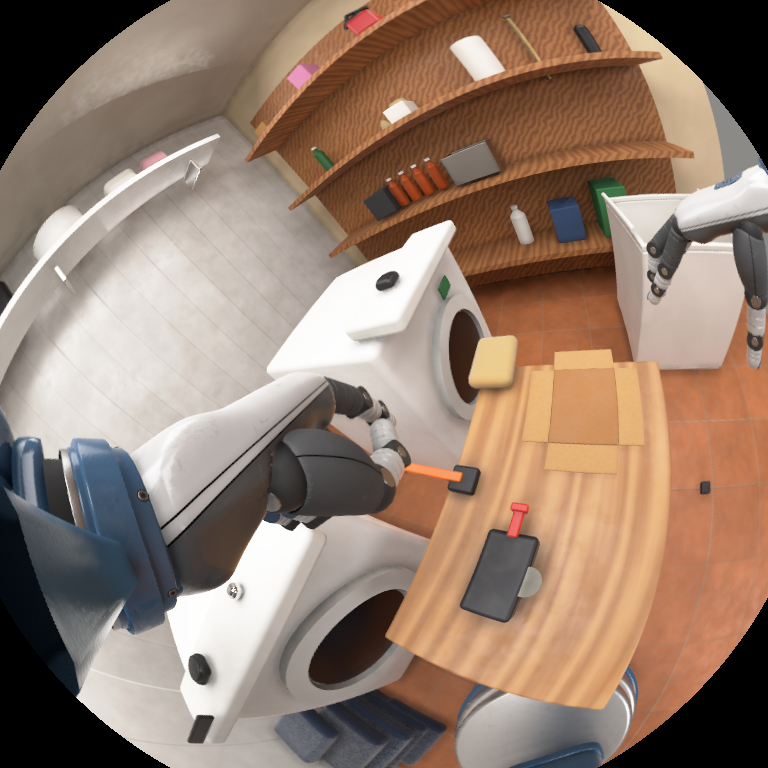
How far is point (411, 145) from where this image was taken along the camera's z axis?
118.8 cm

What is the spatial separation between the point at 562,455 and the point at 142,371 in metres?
1.88

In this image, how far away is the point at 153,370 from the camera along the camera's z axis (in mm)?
1156

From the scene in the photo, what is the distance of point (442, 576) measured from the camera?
0.35 m

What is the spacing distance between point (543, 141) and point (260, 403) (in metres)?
1.81

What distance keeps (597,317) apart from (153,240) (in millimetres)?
2786

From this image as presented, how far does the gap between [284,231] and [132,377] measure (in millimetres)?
1562

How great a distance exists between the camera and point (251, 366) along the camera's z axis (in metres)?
1.66

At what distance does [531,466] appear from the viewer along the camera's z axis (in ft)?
1.26

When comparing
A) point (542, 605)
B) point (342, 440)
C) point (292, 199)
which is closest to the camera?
point (342, 440)

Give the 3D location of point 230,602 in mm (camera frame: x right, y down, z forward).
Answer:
(-263, 374, 289)

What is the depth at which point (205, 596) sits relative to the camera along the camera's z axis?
1.281 feet

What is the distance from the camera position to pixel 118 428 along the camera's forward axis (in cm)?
96.6

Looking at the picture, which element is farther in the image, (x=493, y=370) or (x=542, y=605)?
(x=493, y=370)

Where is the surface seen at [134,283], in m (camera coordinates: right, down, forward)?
(-1.515, -0.610, 1.013)

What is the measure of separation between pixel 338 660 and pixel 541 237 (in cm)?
217.0

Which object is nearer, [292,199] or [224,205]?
[224,205]

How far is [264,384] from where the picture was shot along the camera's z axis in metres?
1.74

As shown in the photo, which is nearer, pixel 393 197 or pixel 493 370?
pixel 493 370

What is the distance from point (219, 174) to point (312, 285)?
1.28 metres

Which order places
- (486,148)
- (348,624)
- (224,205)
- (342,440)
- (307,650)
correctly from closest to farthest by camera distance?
(342,440), (307,650), (348,624), (486,148), (224,205)

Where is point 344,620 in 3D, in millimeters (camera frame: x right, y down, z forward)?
(-91, 546, 435)

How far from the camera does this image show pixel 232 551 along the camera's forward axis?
64 millimetres
